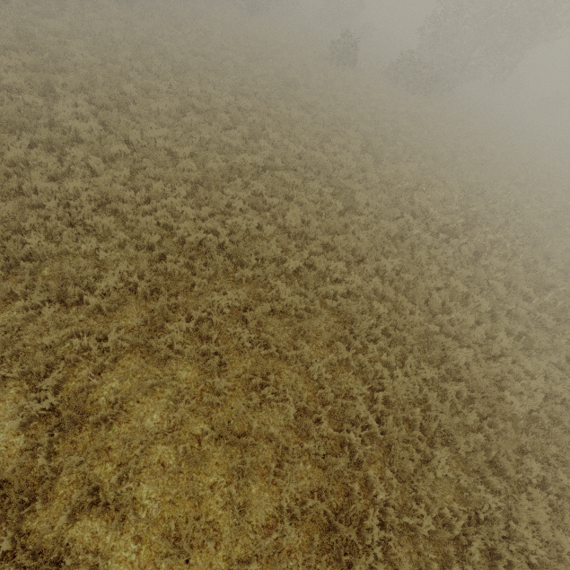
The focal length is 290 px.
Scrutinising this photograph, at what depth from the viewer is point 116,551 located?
14.0 ft

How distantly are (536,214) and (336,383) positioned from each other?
1771 centimetres

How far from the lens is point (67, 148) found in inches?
369

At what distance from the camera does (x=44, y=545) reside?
13.5ft

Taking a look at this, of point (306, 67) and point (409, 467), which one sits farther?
point (306, 67)

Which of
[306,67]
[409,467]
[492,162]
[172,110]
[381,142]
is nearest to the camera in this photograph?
[409,467]

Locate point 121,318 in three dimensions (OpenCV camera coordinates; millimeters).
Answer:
(-3712, 757, 6523)

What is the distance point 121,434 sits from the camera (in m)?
5.18

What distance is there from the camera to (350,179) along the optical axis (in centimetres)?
1314

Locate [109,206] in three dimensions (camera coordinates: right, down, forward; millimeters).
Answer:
(-5022, -2264, 8232)

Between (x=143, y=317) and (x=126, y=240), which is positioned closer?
(x=143, y=317)

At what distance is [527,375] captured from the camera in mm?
8772

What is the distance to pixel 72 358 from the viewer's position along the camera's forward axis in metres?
5.57

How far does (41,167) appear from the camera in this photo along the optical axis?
28.9 feet

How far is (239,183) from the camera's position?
1009 centimetres

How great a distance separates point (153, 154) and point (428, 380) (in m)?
11.2

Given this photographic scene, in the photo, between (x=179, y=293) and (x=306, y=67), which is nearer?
(x=179, y=293)

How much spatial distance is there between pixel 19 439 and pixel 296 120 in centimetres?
1706

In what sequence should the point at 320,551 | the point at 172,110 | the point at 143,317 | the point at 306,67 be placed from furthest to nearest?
the point at 306,67
the point at 172,110
the point at 143,317
the point at 320,551

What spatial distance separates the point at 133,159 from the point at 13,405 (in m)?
8.50

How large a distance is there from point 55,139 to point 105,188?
2720 millimetres
